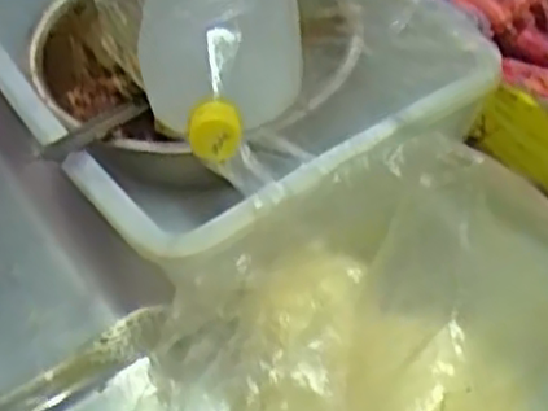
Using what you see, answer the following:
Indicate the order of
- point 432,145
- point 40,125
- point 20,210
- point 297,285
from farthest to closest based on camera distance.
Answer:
point 20,210, point 40,125, point 297,285, point 432,145

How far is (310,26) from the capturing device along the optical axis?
1.827 ft

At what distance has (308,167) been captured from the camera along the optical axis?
46.7 centimetres

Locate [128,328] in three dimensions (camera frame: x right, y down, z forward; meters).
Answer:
(-0.076, 0.064, 0.490)

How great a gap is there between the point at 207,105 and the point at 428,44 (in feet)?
0.419

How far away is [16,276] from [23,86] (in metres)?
0.115

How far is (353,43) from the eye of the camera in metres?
0.539

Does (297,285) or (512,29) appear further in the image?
(512,29)

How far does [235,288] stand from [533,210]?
145 millimetres

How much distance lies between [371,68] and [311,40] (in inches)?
2.12

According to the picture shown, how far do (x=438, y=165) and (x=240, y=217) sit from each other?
0.104 m

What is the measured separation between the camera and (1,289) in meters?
0.544

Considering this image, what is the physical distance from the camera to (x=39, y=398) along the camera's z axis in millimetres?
482

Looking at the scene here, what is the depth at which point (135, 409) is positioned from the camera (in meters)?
0.475

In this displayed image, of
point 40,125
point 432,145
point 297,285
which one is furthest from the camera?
point 40,125

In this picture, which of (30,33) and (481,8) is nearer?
(30,33)

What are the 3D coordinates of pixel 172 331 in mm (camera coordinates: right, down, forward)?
(-51, 63, 474)

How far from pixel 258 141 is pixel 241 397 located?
0.139 metres

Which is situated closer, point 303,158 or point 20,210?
point 303,158

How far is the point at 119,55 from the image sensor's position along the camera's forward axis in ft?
1.822

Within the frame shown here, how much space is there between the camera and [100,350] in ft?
1.600

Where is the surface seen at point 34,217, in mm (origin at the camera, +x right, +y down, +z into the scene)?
(-151, 7, 588)

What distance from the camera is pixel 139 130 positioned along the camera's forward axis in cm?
51.4
